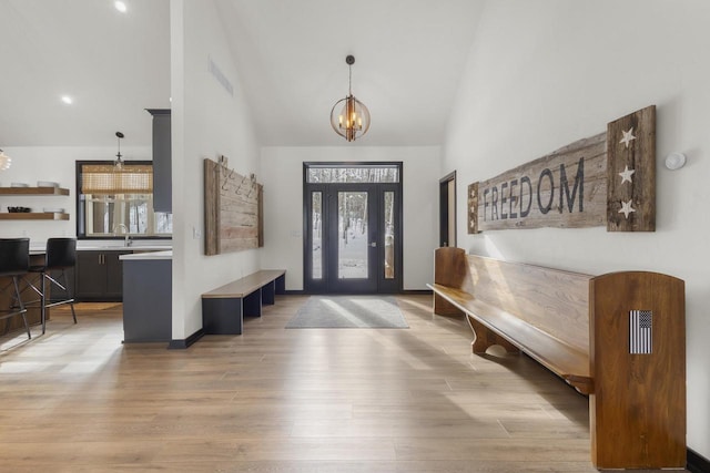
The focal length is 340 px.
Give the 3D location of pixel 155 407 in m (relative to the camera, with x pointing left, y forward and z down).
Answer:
(1.34, 2.32, 1.15)

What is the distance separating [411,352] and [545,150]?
2.17 meters

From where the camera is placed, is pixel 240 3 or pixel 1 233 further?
pixel 1 233

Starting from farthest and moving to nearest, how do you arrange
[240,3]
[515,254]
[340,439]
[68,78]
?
[68,78], [240,3], [515,254], [340,439]

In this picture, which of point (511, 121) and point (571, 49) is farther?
point (511, 121)

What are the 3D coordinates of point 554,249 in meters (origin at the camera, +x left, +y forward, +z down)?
(-1.57, 2.71, 0.10)

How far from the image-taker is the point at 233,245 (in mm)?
4676

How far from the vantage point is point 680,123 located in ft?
5.50

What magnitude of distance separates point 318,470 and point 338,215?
16.8 ft

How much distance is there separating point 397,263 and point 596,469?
4.86 meters

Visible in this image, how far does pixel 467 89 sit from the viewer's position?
4.79m

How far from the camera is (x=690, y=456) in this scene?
1653 mm

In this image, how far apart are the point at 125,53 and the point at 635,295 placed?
20.0 feet

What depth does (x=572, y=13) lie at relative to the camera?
2.48m

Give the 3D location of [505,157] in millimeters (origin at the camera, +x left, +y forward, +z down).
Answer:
(-1578, 3619, -827)

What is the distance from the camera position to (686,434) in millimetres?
1671

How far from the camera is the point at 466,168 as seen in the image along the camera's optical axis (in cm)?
488

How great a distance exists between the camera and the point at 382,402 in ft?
7.74

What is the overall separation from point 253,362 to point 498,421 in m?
2.05

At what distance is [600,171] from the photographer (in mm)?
2186

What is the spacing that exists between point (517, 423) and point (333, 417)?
1136 mm

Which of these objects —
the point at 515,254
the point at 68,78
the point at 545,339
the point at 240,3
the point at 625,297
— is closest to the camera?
the point at 625,297

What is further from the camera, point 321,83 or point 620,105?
point 321,83
